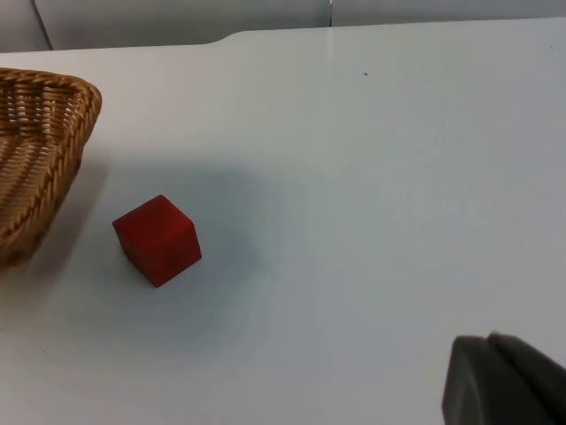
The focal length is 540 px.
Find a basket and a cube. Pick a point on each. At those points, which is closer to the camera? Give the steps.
Basket: at (49, 110), depth: about 53.5 cm
Cube: at (156, 234), depth: about 44.7 cm
Depths: 44.7 < 53.5
Answer: cube
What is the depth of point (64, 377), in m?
0.42
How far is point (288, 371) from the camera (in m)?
0.41
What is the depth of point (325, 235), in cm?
50.6
